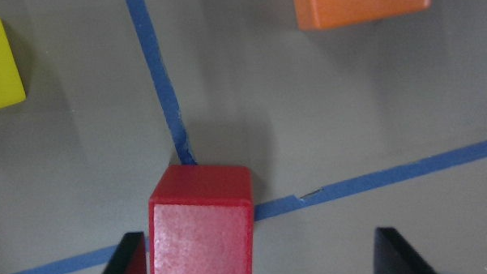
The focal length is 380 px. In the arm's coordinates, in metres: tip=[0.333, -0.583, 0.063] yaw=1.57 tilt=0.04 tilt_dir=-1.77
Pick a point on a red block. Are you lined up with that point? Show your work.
Red block: pixel (201, 203)
Spot straight below the gripper: (255, 221)
Offset right in the picture: about -0.025 m
Offset up in the picture: about 0.009 m
Picture right, in the arm's axes = (cos(yaw), sin(yaw)) = (cos(1.57), sin(1.57)) = (0.001, 1.000)
Picture up, in the arm's axes = (-sin(yaw), cos(yaw)) = (-1.000, 0.001)
Move = offset right * picture right + offset up * picture up = -0.025 * (0.001, 1.000) + 0.009 * (-1.000, 0.001) = (-0.009, -0.025) m
New position = tip + move = (0.333, -0.583) + (-0.009, -0.025) = (0.324, -0.608) m
Length of the move = sqrt((-0.009)^2 + (-0.025)^2) = 0.027 m
Lined up (within 0.02 m)? 0.027 >= 0.02, so no
